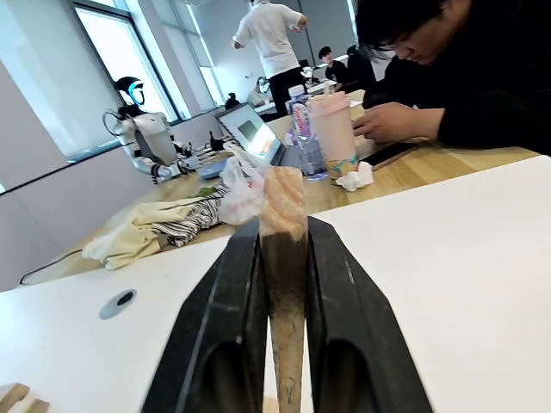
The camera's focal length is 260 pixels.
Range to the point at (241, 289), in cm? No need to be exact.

6 cm.

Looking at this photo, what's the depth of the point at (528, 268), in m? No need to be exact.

0.25 m.

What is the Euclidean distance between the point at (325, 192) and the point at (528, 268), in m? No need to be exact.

0.37 m.

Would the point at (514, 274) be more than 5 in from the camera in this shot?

Yep.

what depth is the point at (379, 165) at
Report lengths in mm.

578 mm.

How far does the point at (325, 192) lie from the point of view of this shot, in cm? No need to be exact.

58 cm.

